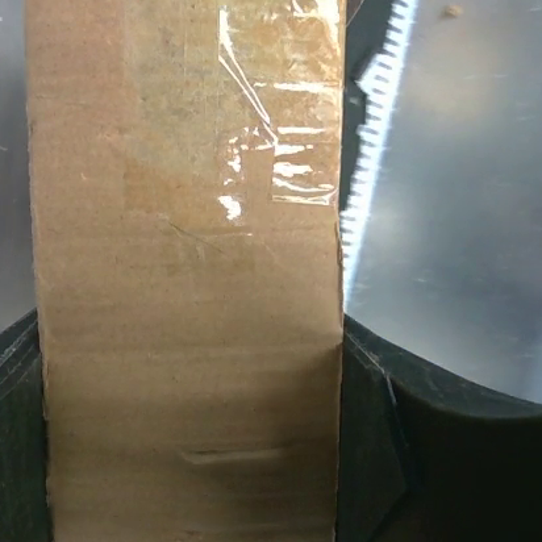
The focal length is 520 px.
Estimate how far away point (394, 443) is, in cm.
7.7
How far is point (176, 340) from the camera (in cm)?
10.1
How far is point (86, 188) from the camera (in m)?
0.100
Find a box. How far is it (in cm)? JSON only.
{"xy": [186, 49], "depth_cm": 9.9}
